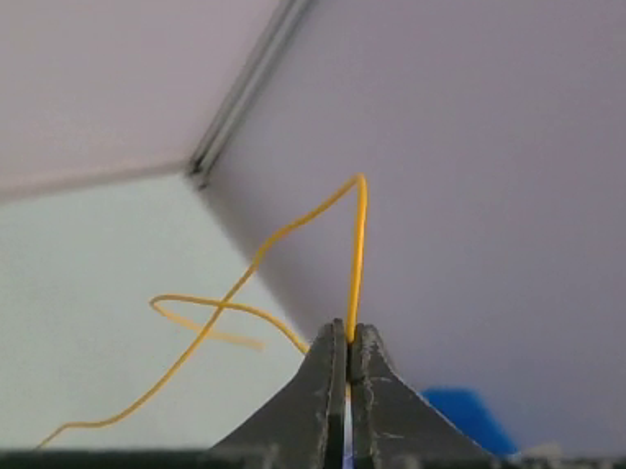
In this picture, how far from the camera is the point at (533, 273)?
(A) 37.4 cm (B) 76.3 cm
(B)

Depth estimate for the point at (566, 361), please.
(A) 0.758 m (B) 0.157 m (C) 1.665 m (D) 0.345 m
(A)

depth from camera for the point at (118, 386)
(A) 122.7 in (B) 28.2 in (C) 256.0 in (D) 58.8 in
(B)

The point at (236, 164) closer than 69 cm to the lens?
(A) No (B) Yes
(A)

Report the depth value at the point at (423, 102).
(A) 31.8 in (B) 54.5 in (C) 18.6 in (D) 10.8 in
(A)

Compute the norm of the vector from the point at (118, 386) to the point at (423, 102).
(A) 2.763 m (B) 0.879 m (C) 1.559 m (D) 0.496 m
(D)

